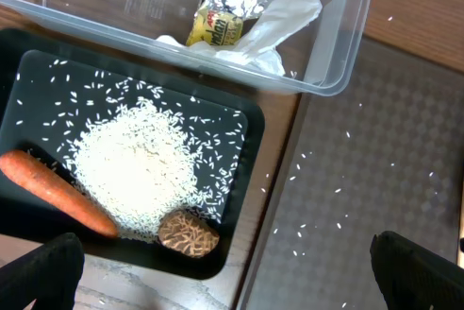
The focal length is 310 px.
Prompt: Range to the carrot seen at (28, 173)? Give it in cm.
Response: 29.7

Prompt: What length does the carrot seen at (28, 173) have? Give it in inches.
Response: 5.1

